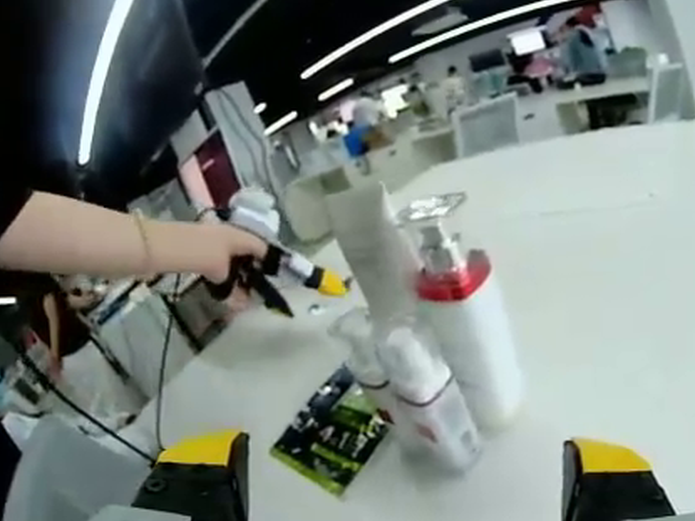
Prompt: At what distance from the camera does the red-collared pump bottle located at (469, 320) appear? Give it in millimetres. Digits only.
Response: 180

Prompt: How far away from the viewer does the dark green packet located at (332, 439) sit? Give it in millimetres. Digits only.
Response: 281

Prompt: What distance is the white tube located at (365, 232) from the camera at? Give it in millimetres. Digits only.
Response: 209

Prompt: Tell me the distance between the camera and the point at (293, 193). Give it in millimetres. Digits only.
Response: 3818

Prompt: Estimate the real-world distance between the red-collared pump bottle located at (469, 320) and the white tube located at (365, 232). Give it in millimetres. Digits only.
Response: 79

